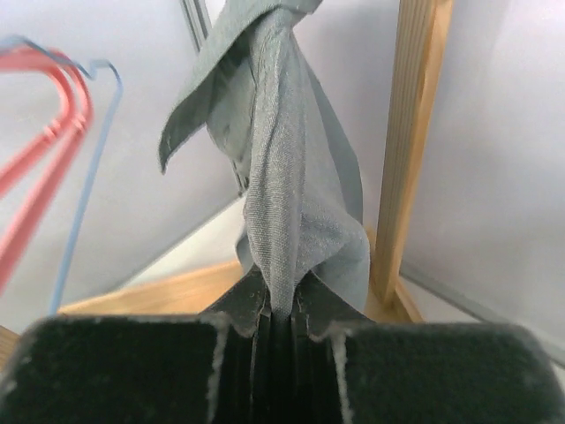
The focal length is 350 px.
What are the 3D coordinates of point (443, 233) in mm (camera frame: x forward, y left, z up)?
(523, -241, -33)

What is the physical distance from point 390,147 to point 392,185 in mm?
46

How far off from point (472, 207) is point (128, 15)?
588 millimetres

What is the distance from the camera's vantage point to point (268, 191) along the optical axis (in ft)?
0.349

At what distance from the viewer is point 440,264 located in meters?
0.566

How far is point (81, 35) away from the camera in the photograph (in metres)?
0.505

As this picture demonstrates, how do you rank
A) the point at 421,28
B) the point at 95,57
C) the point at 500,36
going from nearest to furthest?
1. the point at 421,28
2. the point at 500,36
3. the point at 95,57

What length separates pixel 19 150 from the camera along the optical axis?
513 millimetres

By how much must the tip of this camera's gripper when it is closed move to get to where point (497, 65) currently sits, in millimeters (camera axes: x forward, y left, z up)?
(188, -212, 161)

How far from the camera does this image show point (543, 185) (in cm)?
37.5

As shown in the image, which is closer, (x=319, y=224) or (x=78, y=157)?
(x=319, y=224)

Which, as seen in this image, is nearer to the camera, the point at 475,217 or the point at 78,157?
the point at 475,217

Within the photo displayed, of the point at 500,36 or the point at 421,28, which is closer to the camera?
the point at 421,28

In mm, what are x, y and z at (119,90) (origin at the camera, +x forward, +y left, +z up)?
(571, 276, 202)

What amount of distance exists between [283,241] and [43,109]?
57.1cm

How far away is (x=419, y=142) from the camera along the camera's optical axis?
0.310 metres

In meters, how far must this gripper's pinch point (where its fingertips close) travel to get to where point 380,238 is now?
0.348

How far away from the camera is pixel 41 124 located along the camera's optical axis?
1.704 ft

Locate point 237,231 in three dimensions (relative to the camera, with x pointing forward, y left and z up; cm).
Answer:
(73.0, 10.2, -4.2)

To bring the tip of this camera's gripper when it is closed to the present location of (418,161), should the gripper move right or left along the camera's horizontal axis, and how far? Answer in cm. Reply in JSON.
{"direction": "right", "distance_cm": 12.8}

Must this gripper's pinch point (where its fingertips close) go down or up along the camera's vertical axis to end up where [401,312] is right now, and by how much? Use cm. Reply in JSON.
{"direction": "down", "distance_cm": 13.5}

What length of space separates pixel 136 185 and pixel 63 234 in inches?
6.05

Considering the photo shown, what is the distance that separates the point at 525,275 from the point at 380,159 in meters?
0.253

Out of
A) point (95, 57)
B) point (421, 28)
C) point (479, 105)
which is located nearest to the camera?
point (421, 28)

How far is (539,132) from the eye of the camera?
0.346 m

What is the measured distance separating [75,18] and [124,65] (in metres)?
0.090

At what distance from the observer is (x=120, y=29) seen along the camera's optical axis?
1.768 ft
